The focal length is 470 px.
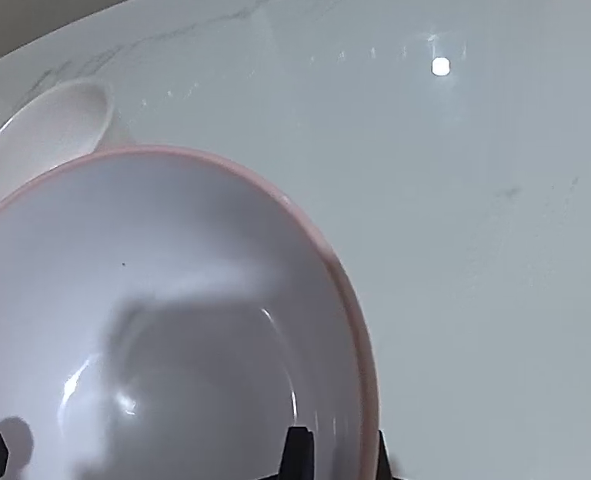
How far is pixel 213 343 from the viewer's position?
159mm

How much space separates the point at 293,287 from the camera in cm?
13.7

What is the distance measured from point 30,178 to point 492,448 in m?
0.31

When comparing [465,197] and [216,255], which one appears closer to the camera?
[216,255]

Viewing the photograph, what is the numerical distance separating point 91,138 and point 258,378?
21.4cm

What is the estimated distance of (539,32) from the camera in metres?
0.29

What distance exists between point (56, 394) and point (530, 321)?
198mm

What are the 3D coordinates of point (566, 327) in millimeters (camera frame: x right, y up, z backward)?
(119, -35, -181)

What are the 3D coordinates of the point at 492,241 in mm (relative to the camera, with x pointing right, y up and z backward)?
(93, 1, -212)

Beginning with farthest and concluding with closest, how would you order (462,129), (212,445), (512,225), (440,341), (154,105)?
(154,105) → (462,129) → (512,225) → (440,341) → (212,445)

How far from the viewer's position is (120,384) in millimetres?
164

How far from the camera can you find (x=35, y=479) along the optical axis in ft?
0.46

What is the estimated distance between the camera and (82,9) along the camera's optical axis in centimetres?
99.4

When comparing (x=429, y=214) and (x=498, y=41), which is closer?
(x=429, y=214)

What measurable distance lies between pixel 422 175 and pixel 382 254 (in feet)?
0.17

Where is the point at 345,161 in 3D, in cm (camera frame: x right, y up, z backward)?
(2.7, 4.4, -25.8)

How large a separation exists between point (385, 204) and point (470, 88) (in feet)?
0.35

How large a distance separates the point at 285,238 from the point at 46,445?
0.12 m

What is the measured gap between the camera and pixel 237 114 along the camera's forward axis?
303 mm

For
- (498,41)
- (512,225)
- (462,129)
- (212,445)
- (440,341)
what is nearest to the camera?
(212,445)

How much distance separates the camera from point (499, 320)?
190 mm

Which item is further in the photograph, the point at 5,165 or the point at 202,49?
the point at 202,49

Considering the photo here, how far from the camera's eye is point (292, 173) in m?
0.26
